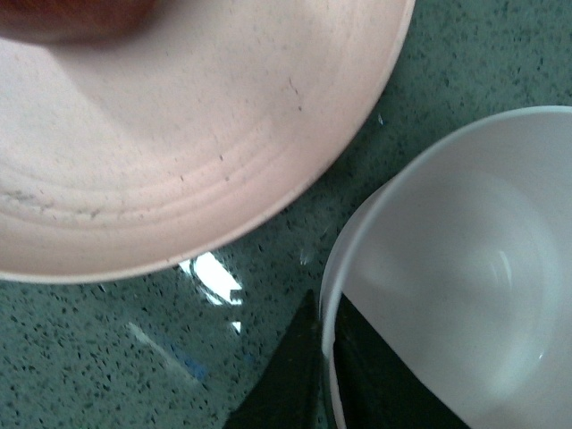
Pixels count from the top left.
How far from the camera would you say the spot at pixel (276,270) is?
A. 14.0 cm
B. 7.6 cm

A

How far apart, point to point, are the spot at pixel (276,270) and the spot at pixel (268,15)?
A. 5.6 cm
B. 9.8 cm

B

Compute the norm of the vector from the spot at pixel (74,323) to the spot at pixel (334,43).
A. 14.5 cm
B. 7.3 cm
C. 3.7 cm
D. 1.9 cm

A

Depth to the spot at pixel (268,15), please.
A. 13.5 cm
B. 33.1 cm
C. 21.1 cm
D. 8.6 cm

A

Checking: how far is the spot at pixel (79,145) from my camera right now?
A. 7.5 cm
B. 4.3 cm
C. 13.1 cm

C

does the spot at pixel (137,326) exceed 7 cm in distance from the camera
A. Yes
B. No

A

